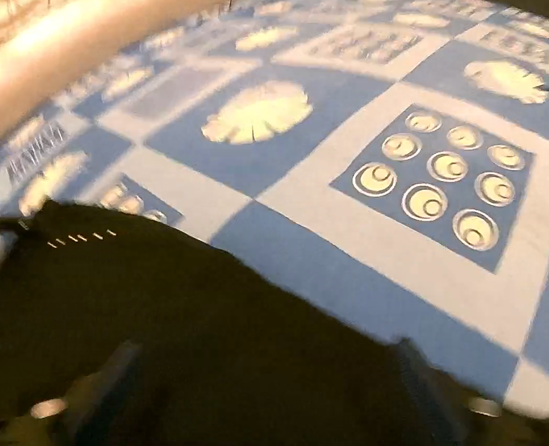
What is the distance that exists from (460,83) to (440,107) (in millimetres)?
86

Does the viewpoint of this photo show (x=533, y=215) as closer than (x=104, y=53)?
Yes

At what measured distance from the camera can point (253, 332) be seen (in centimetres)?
17.0

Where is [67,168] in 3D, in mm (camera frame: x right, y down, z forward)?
(-322, -93, 424)

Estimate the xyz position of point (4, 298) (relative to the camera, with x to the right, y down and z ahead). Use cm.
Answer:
(-26.8, 6.8, 23.0)

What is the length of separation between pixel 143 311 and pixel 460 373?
19.9 cm

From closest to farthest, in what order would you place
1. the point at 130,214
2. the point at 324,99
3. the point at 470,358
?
the point at 470,358 < the point at 130,214 < the point at 324,99

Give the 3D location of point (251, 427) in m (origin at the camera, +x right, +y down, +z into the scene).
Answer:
(-0.010, 0.092, 0.124)

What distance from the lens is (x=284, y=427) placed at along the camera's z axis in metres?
0.123

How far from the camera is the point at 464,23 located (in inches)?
20.96

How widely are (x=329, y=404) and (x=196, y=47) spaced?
0.770 metres

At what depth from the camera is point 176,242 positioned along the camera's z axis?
0.240 meters

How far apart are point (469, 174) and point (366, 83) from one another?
0.195m

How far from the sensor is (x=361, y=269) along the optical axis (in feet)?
0.668

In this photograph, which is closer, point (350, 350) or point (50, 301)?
point (350, 350)

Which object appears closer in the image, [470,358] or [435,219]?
[470,358]

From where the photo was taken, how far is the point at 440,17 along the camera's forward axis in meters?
0.572

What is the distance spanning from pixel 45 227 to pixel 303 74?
0.384 metres

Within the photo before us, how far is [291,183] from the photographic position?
0.272 meters

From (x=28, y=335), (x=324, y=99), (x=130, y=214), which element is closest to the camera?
(x=28, y=335)

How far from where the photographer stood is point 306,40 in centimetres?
53.4

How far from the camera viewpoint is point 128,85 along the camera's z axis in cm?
61.5

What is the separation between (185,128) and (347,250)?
277 millimetres
